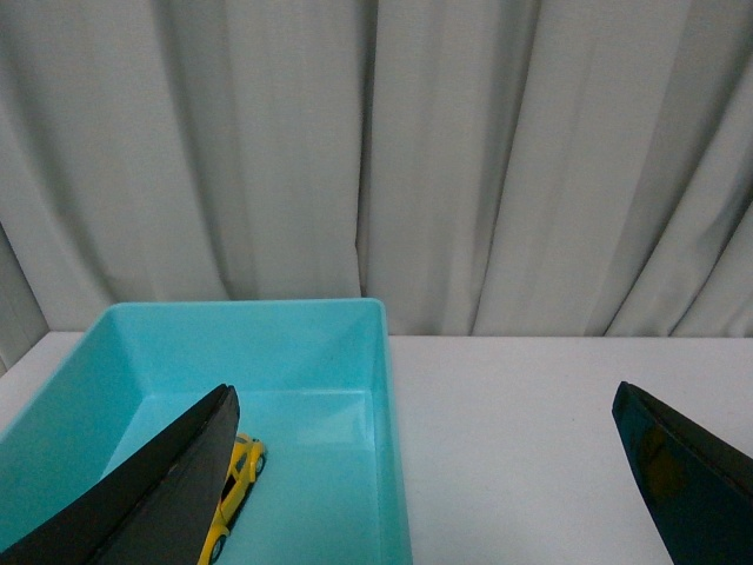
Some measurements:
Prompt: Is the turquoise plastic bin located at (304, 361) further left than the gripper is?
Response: yes

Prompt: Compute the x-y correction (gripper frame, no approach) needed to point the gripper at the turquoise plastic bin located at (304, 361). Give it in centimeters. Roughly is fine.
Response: left: 8 centimeters, then down: 21 centimeters

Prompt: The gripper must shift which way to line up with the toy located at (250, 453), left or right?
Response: left

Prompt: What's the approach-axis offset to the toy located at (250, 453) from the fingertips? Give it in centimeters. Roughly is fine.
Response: about 17 centimeters

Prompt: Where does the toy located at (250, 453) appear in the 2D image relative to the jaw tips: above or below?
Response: below

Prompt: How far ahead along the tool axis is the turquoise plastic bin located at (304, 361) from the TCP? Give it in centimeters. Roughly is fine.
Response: about 27 centimeters

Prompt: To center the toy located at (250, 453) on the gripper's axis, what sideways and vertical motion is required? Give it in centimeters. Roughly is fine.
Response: left: 11 centimeters, then down: 22 centimeters

